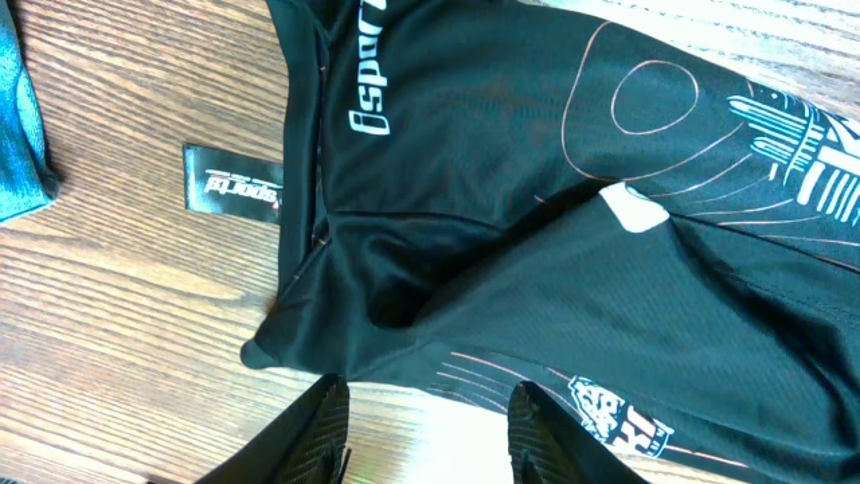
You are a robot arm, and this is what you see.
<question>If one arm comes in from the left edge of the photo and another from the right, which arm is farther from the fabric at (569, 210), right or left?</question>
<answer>Left</answer>
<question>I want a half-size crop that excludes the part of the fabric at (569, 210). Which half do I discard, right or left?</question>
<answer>Right</answer>
